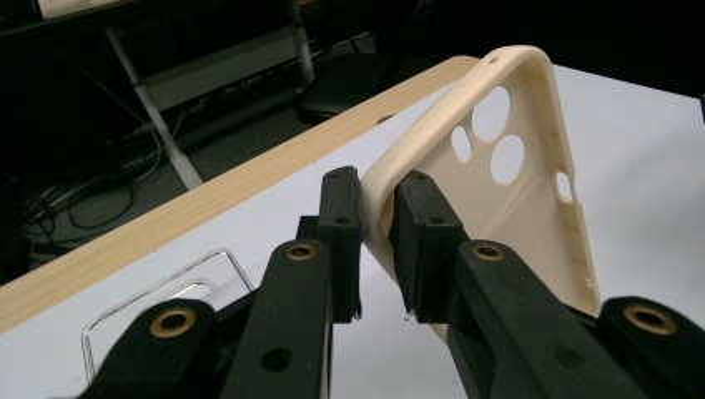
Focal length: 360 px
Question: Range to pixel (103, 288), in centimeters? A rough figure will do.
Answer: 34 centimeters

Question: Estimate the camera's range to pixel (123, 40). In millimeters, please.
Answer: 1416 millimeters

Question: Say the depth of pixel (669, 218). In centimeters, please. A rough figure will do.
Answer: 32 centimeters

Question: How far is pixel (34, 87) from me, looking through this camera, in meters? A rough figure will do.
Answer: 1.21 meters

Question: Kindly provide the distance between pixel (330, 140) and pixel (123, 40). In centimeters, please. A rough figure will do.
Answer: 138 centimeters

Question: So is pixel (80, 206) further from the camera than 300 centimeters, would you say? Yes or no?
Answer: No

